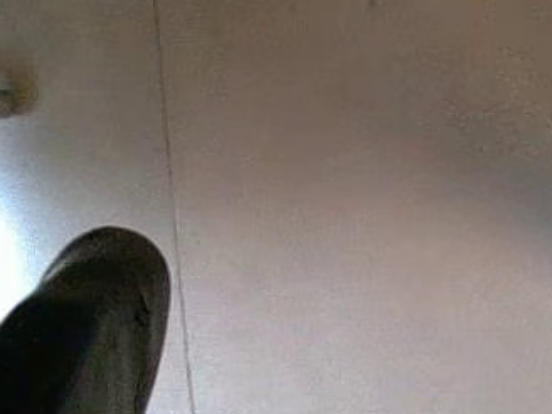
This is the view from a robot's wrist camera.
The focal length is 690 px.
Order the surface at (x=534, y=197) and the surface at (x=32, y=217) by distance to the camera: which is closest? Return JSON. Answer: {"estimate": "surface at (x=534, y=197)"}
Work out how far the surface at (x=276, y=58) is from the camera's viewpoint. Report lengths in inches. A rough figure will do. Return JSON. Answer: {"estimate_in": 23}
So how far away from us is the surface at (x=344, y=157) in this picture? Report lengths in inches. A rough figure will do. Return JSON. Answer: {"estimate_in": 23}
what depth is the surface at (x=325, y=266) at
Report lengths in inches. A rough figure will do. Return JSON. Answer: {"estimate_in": 24}
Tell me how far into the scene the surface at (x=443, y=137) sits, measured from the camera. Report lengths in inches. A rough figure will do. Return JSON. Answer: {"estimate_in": 22}
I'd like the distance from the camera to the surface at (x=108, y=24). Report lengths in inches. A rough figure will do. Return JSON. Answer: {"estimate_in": 25}
